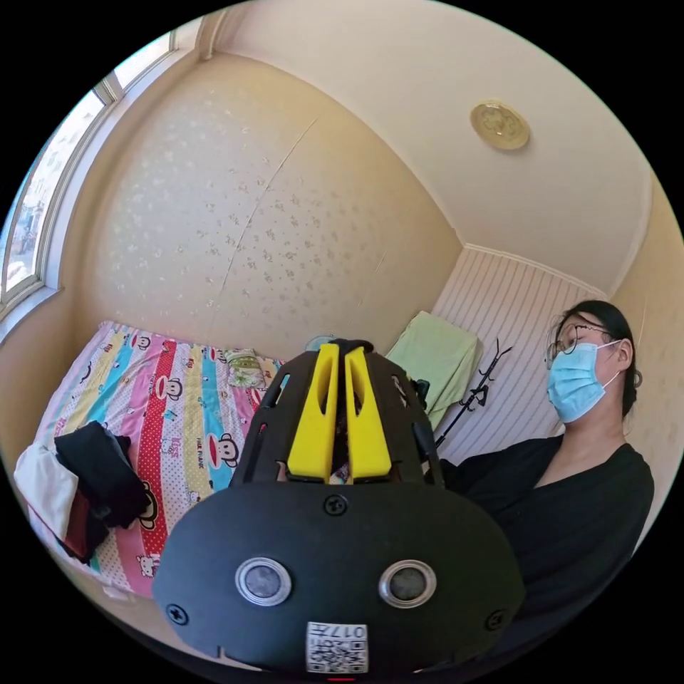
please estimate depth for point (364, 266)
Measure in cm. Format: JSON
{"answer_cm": 164.8}
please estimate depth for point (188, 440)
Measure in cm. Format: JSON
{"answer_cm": 62.6}
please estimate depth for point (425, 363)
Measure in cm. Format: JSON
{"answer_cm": 200.4}
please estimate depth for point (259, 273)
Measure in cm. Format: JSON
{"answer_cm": 125.6}
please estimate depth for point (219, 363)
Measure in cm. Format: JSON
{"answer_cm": 119.4}
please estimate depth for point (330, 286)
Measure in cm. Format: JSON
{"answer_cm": 158.3}
